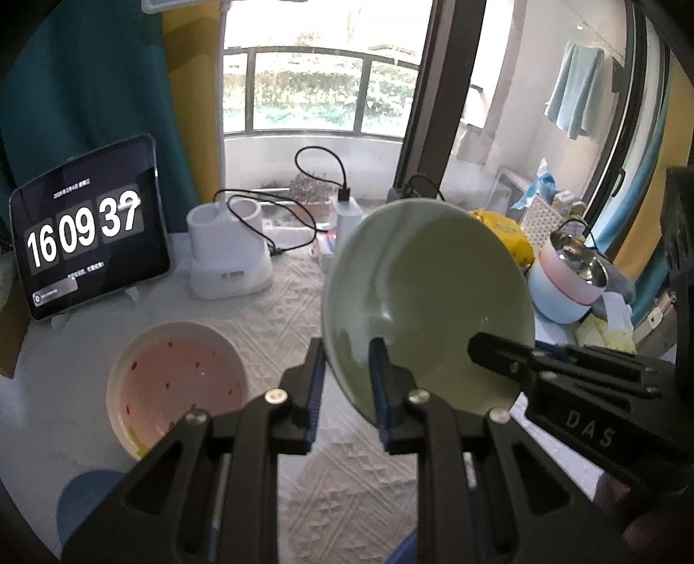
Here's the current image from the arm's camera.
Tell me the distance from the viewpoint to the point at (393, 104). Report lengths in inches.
57.0 inches
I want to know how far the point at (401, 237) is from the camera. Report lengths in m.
0.148 metres
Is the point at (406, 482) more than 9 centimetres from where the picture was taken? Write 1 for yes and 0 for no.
1
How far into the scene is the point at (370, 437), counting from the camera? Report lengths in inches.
7.7 inches
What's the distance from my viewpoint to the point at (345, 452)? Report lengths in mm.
185 millimetres
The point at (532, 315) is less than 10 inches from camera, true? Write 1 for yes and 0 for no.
1
